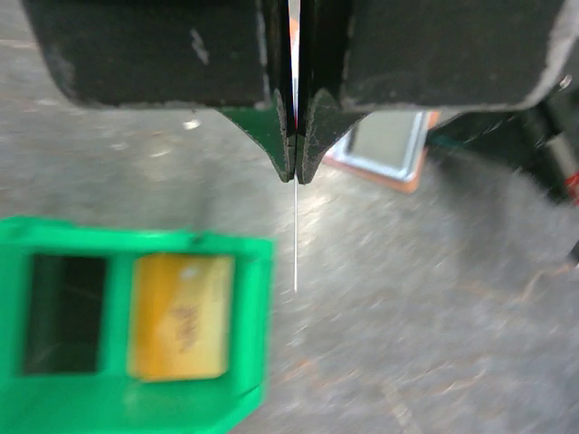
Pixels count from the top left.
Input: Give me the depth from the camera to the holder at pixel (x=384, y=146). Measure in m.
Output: about 0.321 metres
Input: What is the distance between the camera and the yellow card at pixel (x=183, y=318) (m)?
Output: about 0.262 metres
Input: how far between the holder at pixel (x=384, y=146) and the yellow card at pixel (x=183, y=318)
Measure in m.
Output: about 0.224 metres
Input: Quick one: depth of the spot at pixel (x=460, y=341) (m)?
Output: about 0.337 metres
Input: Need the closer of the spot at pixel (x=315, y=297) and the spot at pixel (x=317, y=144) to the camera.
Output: the spot at pixel (x=317, y=144)
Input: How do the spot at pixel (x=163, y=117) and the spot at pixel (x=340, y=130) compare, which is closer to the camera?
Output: the spot at pixel (x=340, y=130)
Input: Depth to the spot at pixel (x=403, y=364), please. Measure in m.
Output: about 0.321 metres
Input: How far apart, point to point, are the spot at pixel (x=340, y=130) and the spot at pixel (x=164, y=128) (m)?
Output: about 0.220 metres
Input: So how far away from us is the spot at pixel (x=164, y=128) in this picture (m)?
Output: about 0.275 metres
